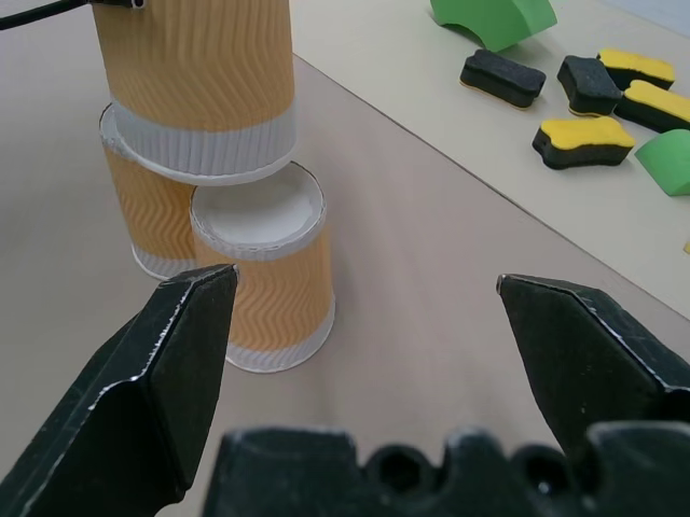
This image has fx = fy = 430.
What's the straight distance from the held cup located at (193, 66) over to pixel (142, 364)? 0.098 meters
Can you tell if pixel (584, 361) is closer to the camera than the held cup located at (193, 66)? Write 1 for yes and 0 for no. 1
Is pixel (398, 317) or is pixel (601, 116) the farther one from the camera? pixel (601, 116)
Measure pixel (398, 317) to pixel (571, 303), straight line. 0.161 meters
what is distance of pixel (142, 364) to the camera 0.058 meters
does pixel (199, 117) exceed 0.2 meters in distance from the camera
Write 1 for yes and 0 for no. 0
Straight-line distance, pixel (482, 265) to pixel (199, 117)? 0.187 meters
